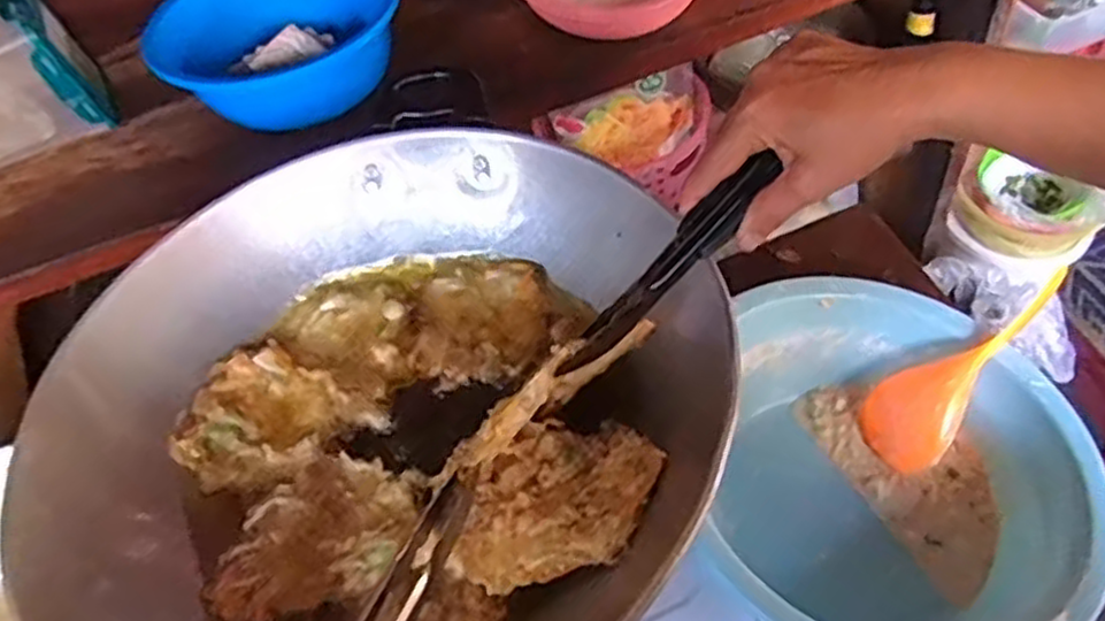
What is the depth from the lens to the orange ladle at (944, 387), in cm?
60.5
